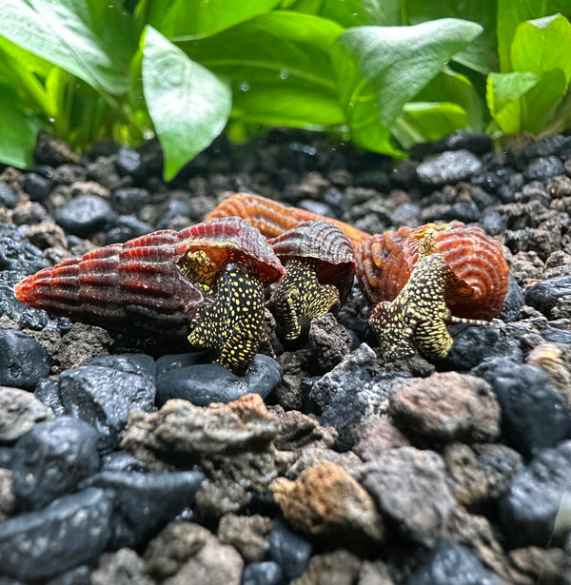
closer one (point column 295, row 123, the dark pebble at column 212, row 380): The dark pebble at column 212, row 380
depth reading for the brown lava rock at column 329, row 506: 0.097 m
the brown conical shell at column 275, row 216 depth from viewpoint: 0.175 m
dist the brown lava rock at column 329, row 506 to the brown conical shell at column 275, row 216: 0.091 m
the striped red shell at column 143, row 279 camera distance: 0.131 m
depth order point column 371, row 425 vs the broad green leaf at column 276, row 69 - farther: The broad green leaf at column 276, row 69
